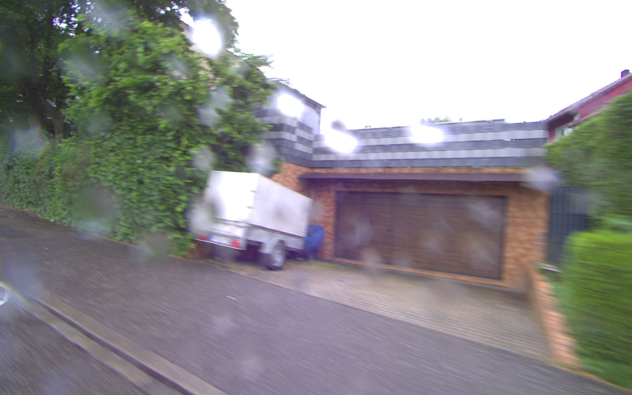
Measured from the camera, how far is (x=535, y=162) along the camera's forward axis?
742 cm

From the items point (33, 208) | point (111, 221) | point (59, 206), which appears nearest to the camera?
point (111, 221)

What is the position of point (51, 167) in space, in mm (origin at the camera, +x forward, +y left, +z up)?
(8282, 6790, 959)

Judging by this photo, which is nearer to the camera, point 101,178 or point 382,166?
point 101,178

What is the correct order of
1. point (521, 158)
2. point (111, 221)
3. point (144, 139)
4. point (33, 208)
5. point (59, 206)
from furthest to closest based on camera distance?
point (33, 208), point (59, 206), point (521, 158), point (111, 221), point (144, 139)

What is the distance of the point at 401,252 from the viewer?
29.9ft

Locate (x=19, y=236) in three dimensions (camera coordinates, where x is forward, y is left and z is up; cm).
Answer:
(638, 584, -58)

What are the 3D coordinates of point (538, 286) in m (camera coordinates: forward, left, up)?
(5.15, -3.50, -1.22)

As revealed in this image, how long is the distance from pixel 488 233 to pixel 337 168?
4522 millimetres

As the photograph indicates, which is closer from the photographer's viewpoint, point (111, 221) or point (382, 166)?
point (111, 221)

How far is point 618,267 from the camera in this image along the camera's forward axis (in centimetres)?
304

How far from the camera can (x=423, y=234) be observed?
883 centimetres

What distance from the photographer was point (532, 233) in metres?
7.36

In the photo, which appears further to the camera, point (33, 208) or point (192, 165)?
point (33, 208)

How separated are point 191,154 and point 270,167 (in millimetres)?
3225

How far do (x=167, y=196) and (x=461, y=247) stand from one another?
7003mm

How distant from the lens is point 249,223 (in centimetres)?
571

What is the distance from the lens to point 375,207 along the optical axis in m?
9.53

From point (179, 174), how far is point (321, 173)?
4.95 m

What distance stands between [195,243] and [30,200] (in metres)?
6.48

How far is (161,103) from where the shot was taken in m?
5.64

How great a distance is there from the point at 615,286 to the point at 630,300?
151mm

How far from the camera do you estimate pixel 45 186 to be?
861cm
